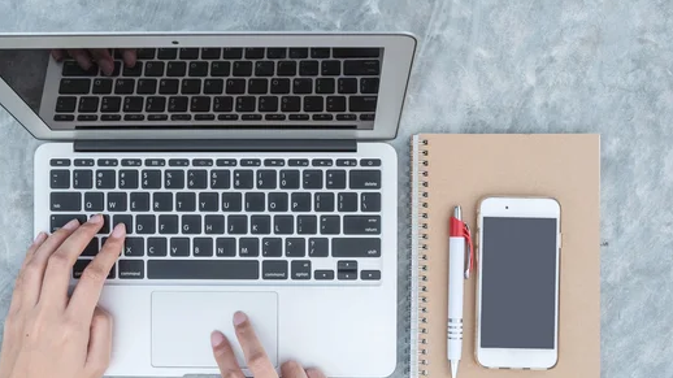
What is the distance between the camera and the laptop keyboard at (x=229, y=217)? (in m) 0.673 metres
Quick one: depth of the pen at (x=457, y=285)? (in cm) 67.1 centimetres
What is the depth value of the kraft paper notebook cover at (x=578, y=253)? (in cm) 68.2 centimetres
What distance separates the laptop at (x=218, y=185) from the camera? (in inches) 26.6 inches
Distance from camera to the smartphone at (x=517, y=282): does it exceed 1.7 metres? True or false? False
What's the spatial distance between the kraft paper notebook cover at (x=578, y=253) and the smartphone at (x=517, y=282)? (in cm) 5.6 centimetres
